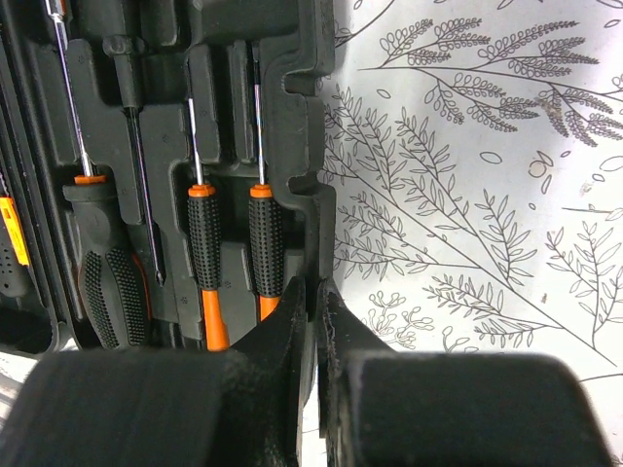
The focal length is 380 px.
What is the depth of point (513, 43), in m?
0.13
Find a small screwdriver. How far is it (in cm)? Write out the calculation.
Position in the image: (204, 223)
Edge pixels: (189, 225), (219, 223)
Size in the image = sqrt((219 - 189)**2 + (225 - 223)**2) = 30 px
Real size ~ 1.2 cm
Depth = focal length * real size / size in the image = 380 * 1.2 / 30 = 15.2 cm
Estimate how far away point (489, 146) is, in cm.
14.1
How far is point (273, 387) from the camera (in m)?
0.04
